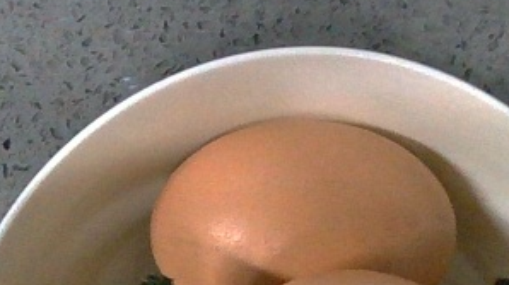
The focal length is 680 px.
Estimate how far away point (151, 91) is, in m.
0.111
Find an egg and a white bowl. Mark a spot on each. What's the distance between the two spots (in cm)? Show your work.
Egg: at (292, 197), depth ≈ 11.4 cm
White bowl: at (69, 251), depth ≈ 12.0 cm
Difference in the image plane ≈ 4.1 cm
Depth difference = 12.0 - 11.4 = 0.6 cm
Total distance = √(difference in the image plane² + depth difference²) = √(4.1² + 0.6²) = 4.1 cm
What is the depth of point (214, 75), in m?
0.115
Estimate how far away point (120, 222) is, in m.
0.129
